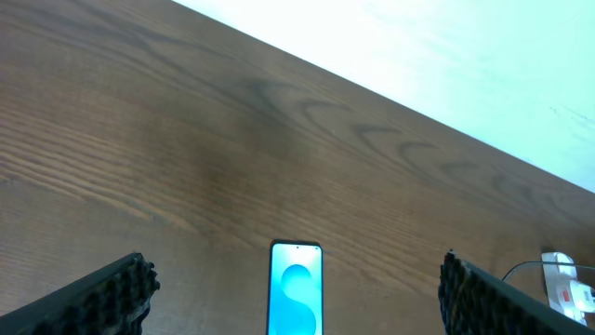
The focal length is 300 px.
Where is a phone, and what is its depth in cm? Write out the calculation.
Position in the image: (294, 315)
Edge pixels: (269, 287), (322, 287)
Apparent size = 322 − 269 = 53 px
Physical size ≈ 7.2 cm
Distance = focal length × physical size ÷ apparent size = 300 × 7.2 ÷ 53 = 40.8 cm
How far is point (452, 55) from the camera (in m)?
0.49
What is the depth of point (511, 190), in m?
0.64
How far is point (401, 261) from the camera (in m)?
0.48
